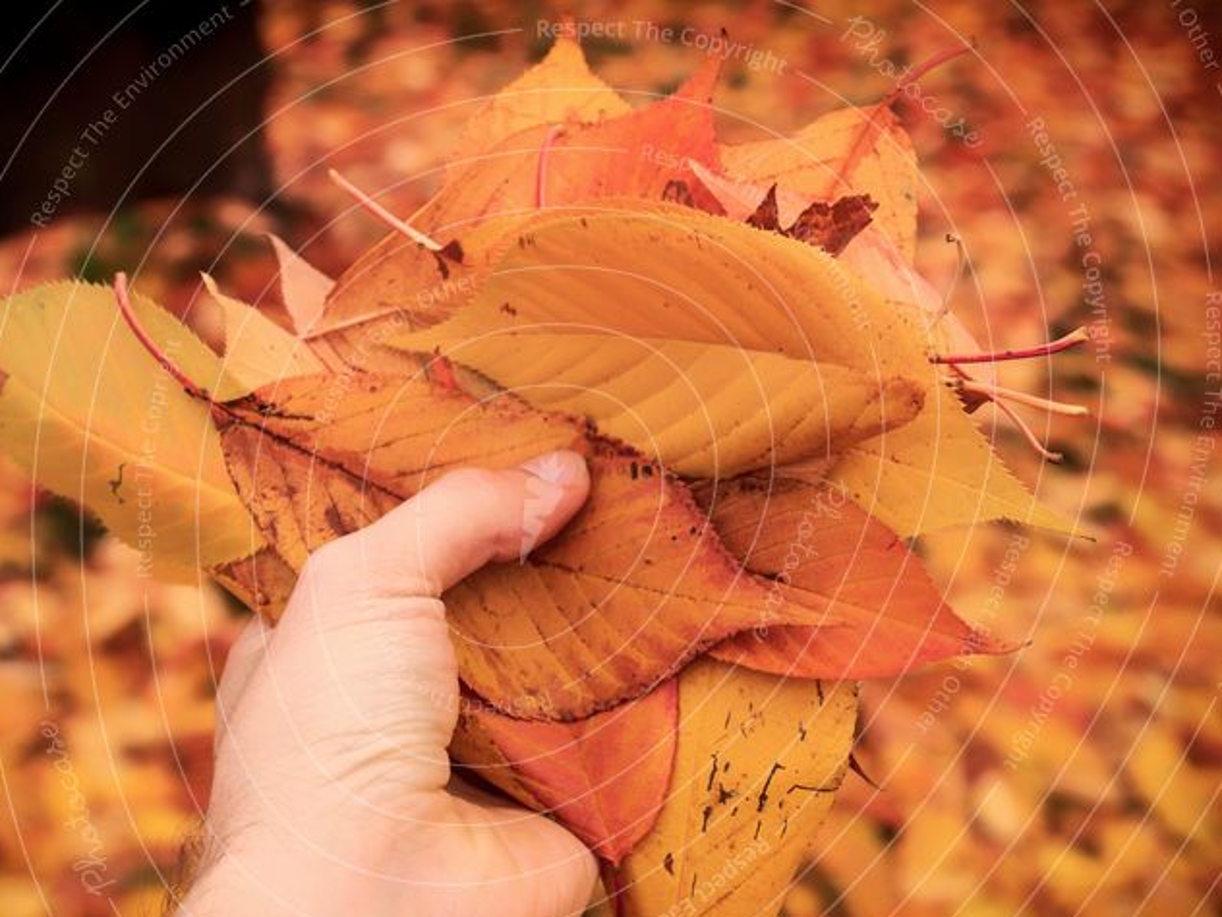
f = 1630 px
The bunch of autumn leaves is at a depth of 0.325 m.
The distance between the lens and the brown leaf seen at column 507, row 608 is 0.326 m.
From where the picture was taken, the point at column 944, row 219 is about 0.351 m away.
In camera coordinates, the point at column 770, row 801 has a depth of 0.328 m.
The red leaf seen at column 594, row 767 lies at roughly 0.326 m from the camera.
As far as I can tell, the point at column 395, row 496 is 0.324 m from the camera.
In camera coordinates, the point at column 68, row 780 has a depth of 0.332 m.
